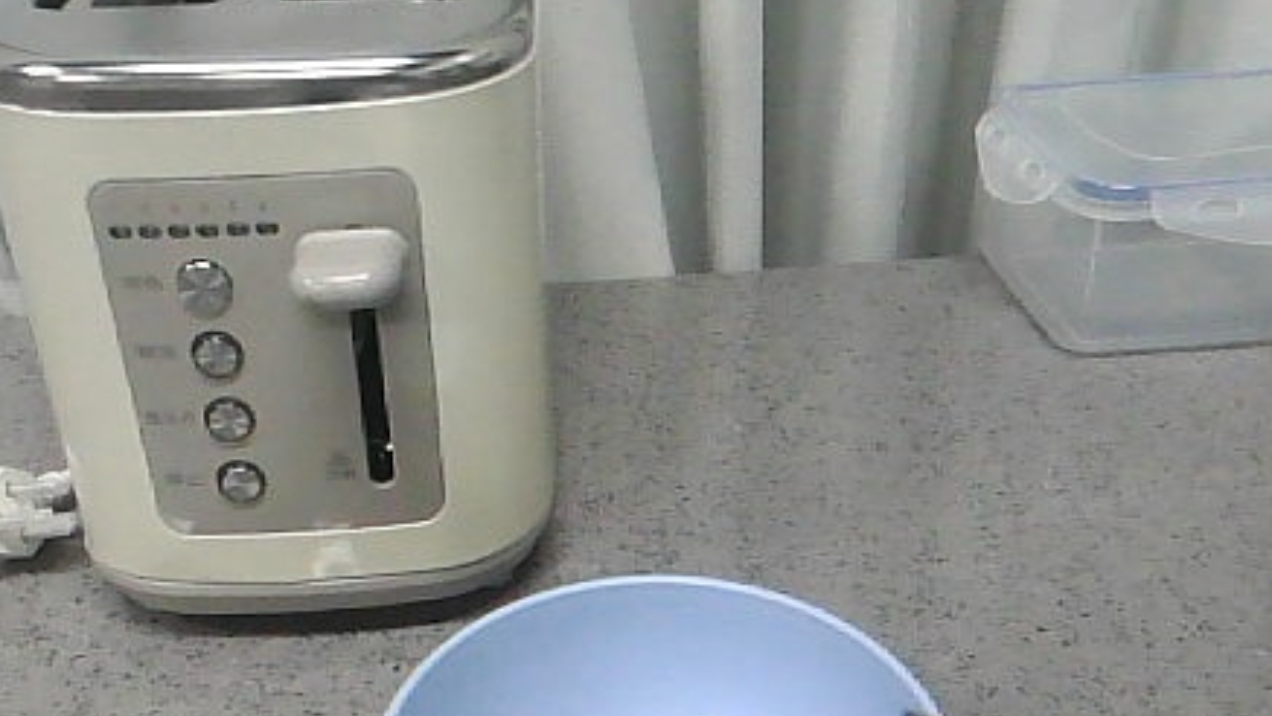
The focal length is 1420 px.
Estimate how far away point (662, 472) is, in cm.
52.4
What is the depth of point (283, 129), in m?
0.355
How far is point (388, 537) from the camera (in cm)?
42.7
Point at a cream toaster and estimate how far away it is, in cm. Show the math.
Pixel: (254, 94)
Endpoints: (15, 259), (538, 235)
Apparent size = √((538 − 15)² + (259 − 235)²) = 524 px
Physical size ≈ 14.0 cm
Distance from the camera = focal length × physical size / apparent size = 1420 × 14.0 / 524 = 37.9 cm
